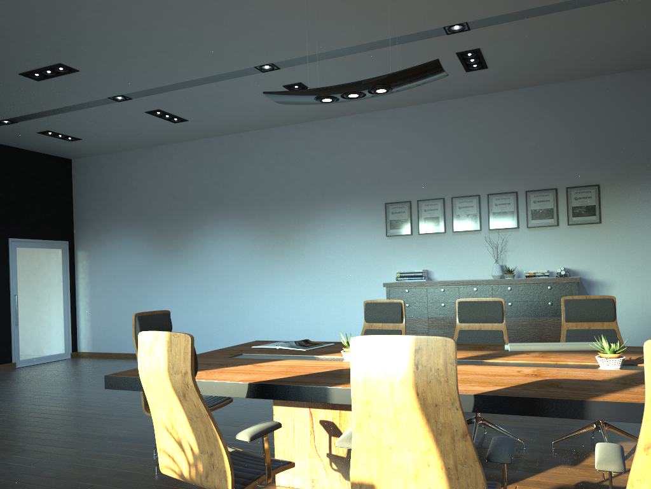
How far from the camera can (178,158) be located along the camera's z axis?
9.61 meters

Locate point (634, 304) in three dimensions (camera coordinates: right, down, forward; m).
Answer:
(3.76, 0.41, 6.86)

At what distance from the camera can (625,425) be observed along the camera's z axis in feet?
15.7

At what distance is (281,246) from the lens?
8.82 m

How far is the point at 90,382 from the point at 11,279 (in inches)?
114

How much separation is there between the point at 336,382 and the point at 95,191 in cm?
886

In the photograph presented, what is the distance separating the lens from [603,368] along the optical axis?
10.1ft

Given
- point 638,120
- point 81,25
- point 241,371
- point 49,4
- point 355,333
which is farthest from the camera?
point 355,333

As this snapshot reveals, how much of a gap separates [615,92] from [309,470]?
239 inches

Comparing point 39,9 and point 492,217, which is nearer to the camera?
point 39,9

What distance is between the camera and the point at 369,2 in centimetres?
491

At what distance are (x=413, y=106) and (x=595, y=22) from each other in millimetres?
2846

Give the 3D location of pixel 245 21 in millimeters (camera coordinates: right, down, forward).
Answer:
(-742, -2289, 5193)

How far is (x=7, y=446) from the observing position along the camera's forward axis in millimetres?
4778

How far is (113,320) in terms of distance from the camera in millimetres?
10208

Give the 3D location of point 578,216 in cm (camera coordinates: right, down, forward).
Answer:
(319, -68, 709)

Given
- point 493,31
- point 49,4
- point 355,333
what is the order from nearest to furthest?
point 49,4 → point 493,31 → point 355,333

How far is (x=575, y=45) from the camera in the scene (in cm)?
602

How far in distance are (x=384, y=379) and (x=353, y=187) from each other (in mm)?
6478

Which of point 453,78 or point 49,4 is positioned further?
point 453,78

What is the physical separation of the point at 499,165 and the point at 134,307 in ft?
21.6

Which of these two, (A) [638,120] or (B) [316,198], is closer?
(A) [638,120]

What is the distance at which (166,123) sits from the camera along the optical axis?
8.42 metres
